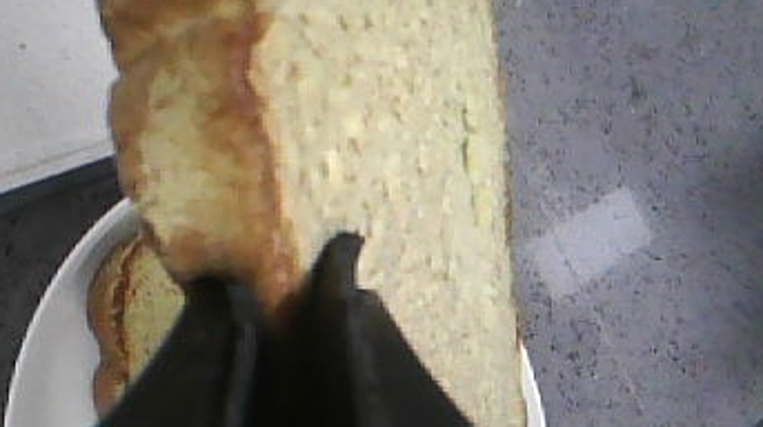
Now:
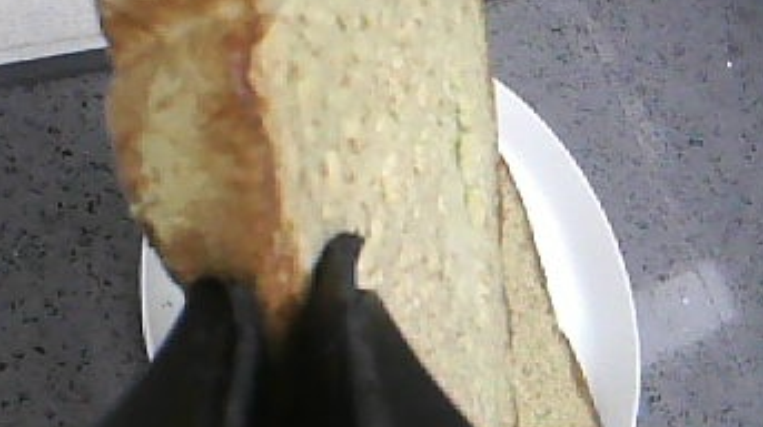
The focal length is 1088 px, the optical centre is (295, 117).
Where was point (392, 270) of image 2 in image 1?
moved
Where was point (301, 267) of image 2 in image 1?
moved
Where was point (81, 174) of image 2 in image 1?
out of view
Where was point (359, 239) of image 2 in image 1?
moved
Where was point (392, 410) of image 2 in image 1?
on the gripper
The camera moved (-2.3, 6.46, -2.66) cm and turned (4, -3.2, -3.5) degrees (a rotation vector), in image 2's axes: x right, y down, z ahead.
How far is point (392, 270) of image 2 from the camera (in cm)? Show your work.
Same point in image 1: it moved, so can't triangulate
Estimated depth ≈ 14.1 cm
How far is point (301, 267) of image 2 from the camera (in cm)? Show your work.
Same point in image 1: it moved, so can't triangulate
Estimated depth ≈ 11.7 cm
